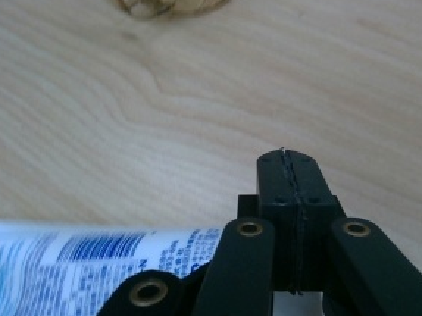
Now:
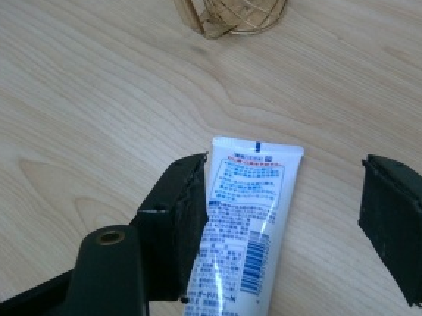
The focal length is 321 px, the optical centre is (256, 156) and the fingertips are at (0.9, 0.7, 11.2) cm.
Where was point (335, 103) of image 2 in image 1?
[293, 86]
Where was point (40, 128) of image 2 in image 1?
out of view
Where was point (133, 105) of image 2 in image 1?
[38, 100]
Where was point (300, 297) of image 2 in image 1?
out of view
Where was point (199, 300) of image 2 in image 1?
out of view
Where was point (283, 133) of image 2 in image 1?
[221, 125]
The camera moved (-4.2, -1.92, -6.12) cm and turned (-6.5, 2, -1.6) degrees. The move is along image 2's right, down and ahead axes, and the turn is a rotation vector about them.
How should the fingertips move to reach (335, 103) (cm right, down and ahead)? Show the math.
Match in image 1: (293, 86)
Lens distortion: small
Without the rotation = (293, 86) rotated by (6.5, -2, 1.6) degrees = (285, 48)
Parallax in y = 48 - 103 = -55 px
Pixels from centre = 48 - 156 = -108 px
Depth = (focal length * move down - pixels from centre * move ahead) / parallax = (321 * (-1.92) - (-108) * (-6.12)) / (-55) = (-616.32 - 660.96) / (-55) = -1277.28 / (-55) = 23.2 cm
Right of the camera = (x - centre x) * depth / focal length = (335 - 256) * 23.2 / 321 = 5.7 cm
Down from the camera = (y - centre y) * depth / focal length = (103 - 156) * 23.2 / 321 = -3.8 cm
From the fingertips = (right, down, depth) - fingertips = (5.7, -3.8, 23.2) - (0.9, 0.7, 11.2) = (4.8, -4.5, 12.0) cm
Between the fingers? no
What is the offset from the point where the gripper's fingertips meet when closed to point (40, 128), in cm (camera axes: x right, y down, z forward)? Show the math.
Match in image 1: out of view, so can't triangulate
Estimated depth: about 23.6 cm
Right of the camera: about -16.1 cm
Down from the camera: about -2.1 cm
From the fingertips = (right, down, depth) - fingertips = (-16.1, -2.1, 23.6) - (0.9, 0.7, 11.2) = (-17.0, -2.8, 12.4) cm
Between the fingers? no
